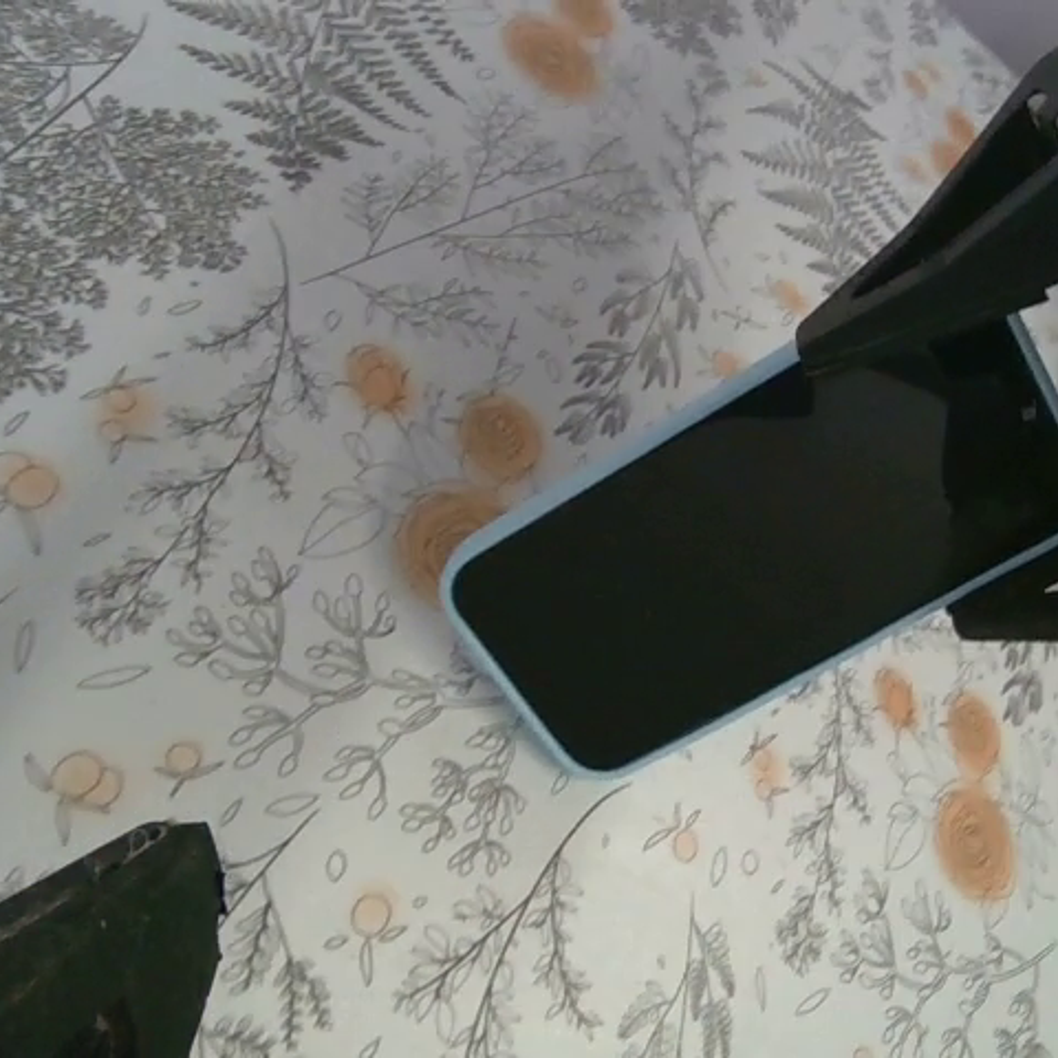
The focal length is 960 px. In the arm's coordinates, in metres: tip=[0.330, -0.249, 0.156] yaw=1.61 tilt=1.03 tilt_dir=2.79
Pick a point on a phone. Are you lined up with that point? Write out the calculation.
Phone: pixel (836, 497)
Where the gripper would land, going straight down: (307, 950)
Gap right in the picture ≈ 0.083 m
Gap up in the picture ≈ 0.093 m
Picture right, in the arm's axes = (cos(yaw), sin(yaw)) = (cos(1.61), sin(1.61)) = (-0.039, 0.999)
Picture up, in the arm's axes = (-sin(yaw), cos(yaw)) = (-0.999, -0.039)
Move = gap right × picture right + gap up × picture up = 0.083 × (-0.039, 0.999) + 0.093 × (-0.999, -0.039) = (-0.096, 0.079) m
New position = tip + move = (0.330, -0.249) + (-0.096, 0.079) = (0.234, -0.170) m
Length of the move = √((-0.096)² + 0.079²) = 0.124 m
Lined up (within 0.02 m)? 0.124 ≥ 0.02, so no
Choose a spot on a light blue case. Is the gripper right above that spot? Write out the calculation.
Light blue case: pixel (578, 483)
Where the gripper would land, going straight down: (307, 950)
Gap right in the picture ≈ 0.033 m
Gap up in the picture ≈ 0.098 m
Picture right, in the arm's axes = (cos(yaw), sin(yaw)) = (cos(1.61), sin(1.61)) = (-0.039, 0.999)
Picture up, in the arm's axes = (-sin(yaw), cos(yaw)) = (-0.999, -0.039)
Move = gap right × picture right + gap up × picture up = 0.033 × (-0.039, 0.999) + 0.098 × (-0.999, -0.039) = (-0.099, 0.029) m
New position = tip + move = (0.330, -0.249) + (-0.099, 0.029) = (0.231, -0.220) m
Length of the move = √((-0.099)² + 0.029²) = 0.103 m
Lined up (within 0.02 m)? 0.103 ≥ 0.02, so no
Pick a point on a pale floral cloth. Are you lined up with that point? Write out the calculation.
Pale floral cloth: pixel (208, 281)
Where the gripper would land, going straight down: (307, 950)
Gap right in the picture ≈ -0.053 m
Gap up in the picture ≈ 0.164 m
Picture right, in the arm's axes = (cos(yaw), sin(yaw)) = (cos(1.61), sin(1.61)) = (-0.039, 0.999)
Picture up, in the arm's axes = (-sin(yaw), cos(yaw)) = (-0.999, -0.039)
Move = gap right × picture right + gap up × picture up = -0.053 × (-0.039, 0.999) + 0.164 × (-0.999, -0.039) = (-0.162, -0.059) m
New position = tip + move = (0.330, -0.249) + (-0.162, -0.059) = (0.168, -0.308) m
Length of the move = √((-0.162)² + (-0.059)²) = 0.172 m
Lined up (within 0.02 m)? 0.172 ≥ 0.02, so no
